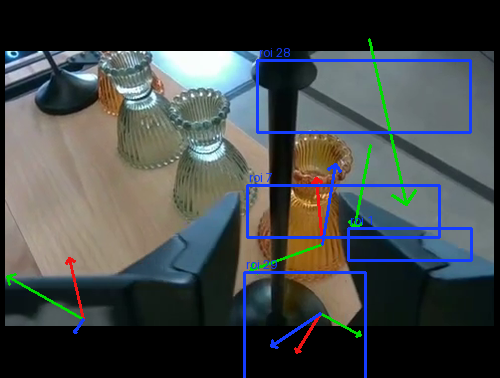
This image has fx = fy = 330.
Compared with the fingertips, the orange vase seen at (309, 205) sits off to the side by 15 millimeters right.
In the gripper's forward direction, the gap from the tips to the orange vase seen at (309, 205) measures 74 millimeters.
